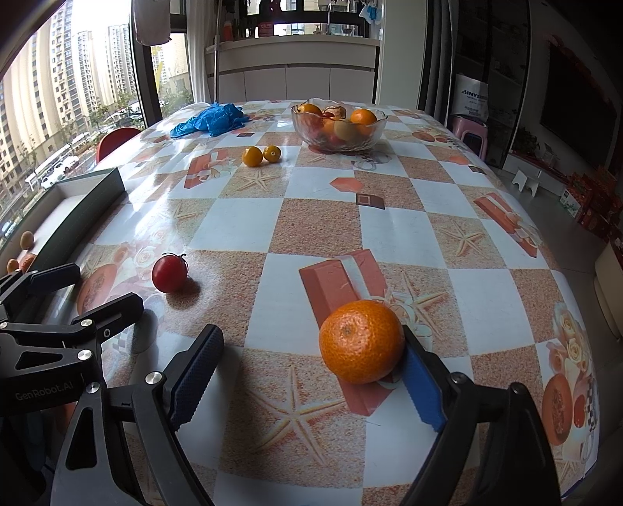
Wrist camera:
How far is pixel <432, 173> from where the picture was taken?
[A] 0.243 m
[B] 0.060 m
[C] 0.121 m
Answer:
A
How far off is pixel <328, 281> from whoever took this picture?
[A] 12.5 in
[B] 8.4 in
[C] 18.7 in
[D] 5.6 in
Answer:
D
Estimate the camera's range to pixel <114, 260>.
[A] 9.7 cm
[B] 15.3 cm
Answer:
B
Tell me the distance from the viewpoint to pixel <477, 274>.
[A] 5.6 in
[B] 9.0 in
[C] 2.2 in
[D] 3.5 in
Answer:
A
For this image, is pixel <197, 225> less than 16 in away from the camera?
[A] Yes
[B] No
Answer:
A
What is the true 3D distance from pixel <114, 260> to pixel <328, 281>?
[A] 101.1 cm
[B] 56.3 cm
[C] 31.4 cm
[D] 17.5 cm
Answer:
D
